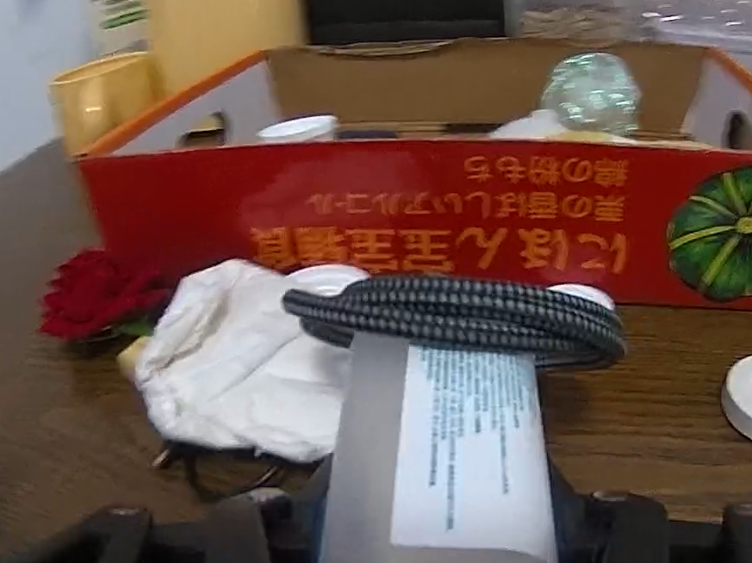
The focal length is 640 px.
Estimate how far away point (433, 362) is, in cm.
12.0
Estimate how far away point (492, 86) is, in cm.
43.4
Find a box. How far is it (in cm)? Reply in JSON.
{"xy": [717, 210], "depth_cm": 22.5}
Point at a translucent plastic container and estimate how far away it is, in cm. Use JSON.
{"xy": [438, 536], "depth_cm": 8.8}
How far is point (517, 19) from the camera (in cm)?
54.7
